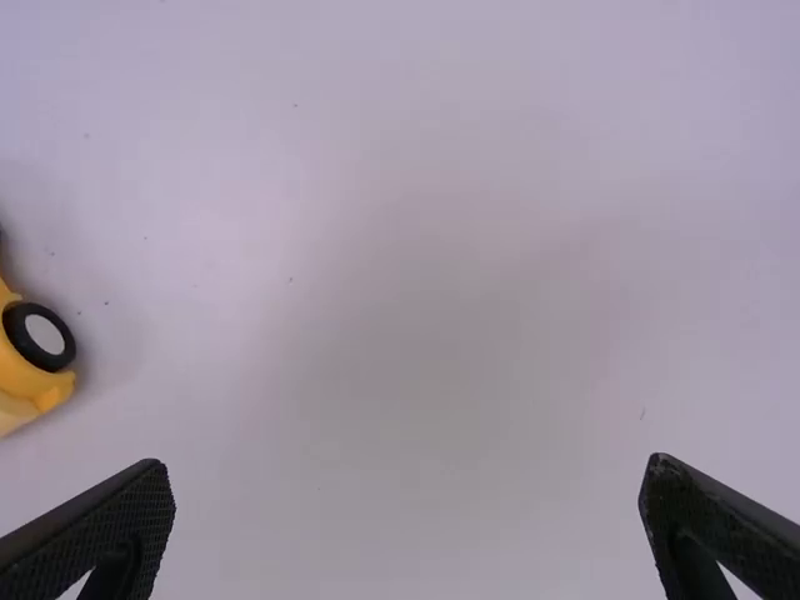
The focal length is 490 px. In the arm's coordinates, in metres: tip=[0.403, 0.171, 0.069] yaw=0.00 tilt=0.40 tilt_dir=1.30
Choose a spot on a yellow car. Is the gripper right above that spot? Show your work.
Yellow car: pixel (38, 343)
Spot straight below the gripper: (376, 375)
Gap right in the image: about -0.117 m
Gap up in the image: about 0.019 m
Image right, in the arm's axes = (cos(yaw), sin(yaw)) = (cos(0.00), sin(0.00)) = (1.000, 0.000)
Image up, in the arm's axes = (-sin(yaw), cos(yaw)) = (0.000, 1.000)
Move = gap right * image right + gap up * image up = -0.117 * (1.000, 0.000) + 0.019 * (0.000, 1.000) = (-0.117, 0.019) m
New position = tip + move = (0.403, 0.171) + (-0.117, 0.019) = (0.286, 0.190) m
Distance to move = sqrt((-0.117)^2 + 0.019^2) = 0.119 m
Lined up (within 0.02 m)? 0.119 >= 0.02, so no
